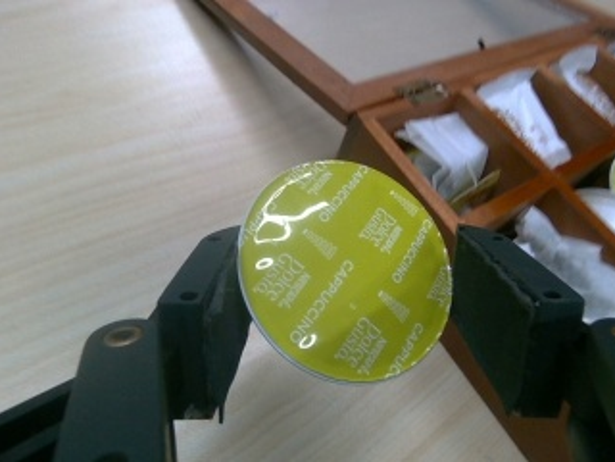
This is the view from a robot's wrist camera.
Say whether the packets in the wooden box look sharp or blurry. Somewhat blurry
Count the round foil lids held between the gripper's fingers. Just one
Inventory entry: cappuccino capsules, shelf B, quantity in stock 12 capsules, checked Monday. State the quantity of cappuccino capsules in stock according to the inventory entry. The entry lists 12 capsules in stock.
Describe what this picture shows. A black gripper holds a coffee capsule with a shiny yellow-green lid above a light wood-grain surface, beside an open wooden box with compartments holding white packets.
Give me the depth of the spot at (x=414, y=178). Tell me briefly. Approximately 16.2 cm.
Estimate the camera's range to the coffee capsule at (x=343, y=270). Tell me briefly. Estimated at 9.2 cm.
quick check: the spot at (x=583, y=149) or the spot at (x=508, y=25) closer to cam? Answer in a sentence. That's the spot at (x=583, y=149).
